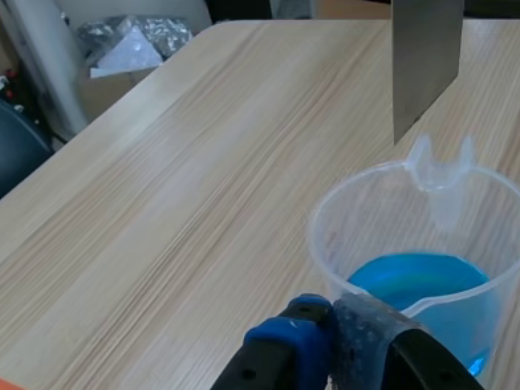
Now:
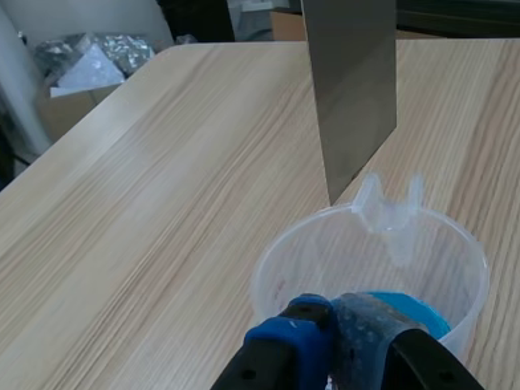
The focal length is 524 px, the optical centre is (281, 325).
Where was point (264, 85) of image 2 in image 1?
[311, 61]
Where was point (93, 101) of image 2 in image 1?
[131, 82]
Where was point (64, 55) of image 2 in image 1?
[105, 36]
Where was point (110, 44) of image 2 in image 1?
[151, 27]
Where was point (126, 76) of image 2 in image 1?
[164, 58]
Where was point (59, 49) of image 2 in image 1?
[100, 31]
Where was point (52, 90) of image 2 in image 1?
[92, 71]
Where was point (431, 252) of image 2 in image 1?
[480, 210]
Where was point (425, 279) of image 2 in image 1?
[471, 238]
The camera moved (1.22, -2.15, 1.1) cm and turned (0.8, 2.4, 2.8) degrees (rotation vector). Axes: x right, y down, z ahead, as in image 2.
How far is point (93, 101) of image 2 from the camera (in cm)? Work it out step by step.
In image 1: (131, 82)
Lens distortion: small
Corrected for the turn = (131, 82) rotated by (-0.8, -2.4, -2.8) degrees = (96, 96)
Disparity in y = 96 − 101 = -5 px, too small to triangulate
Depth ≈ 198.5 cm
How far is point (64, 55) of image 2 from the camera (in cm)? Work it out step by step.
In image 1: (105, 36)
Lens distortion: small
Corrected for the turn = (105, 36) rotated by (-0.8, -2.4, -2.8) degrees = (68, 51)
Disparity in x = 68 − 64 = 4 px, too small to triangulate
Depth ≈ 210.1 cm
